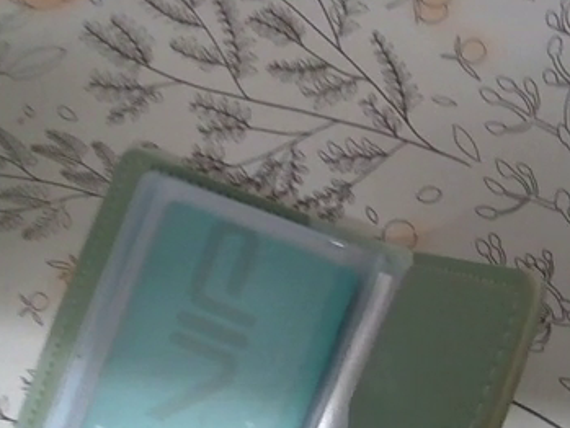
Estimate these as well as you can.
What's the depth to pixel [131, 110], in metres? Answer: 0.193
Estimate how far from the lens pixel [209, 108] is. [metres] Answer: 0.189
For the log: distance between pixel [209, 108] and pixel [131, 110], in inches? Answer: 1.0
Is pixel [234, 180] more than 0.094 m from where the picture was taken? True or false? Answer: true
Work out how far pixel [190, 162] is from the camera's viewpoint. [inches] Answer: 7.4
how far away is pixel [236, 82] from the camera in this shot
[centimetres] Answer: 18.8
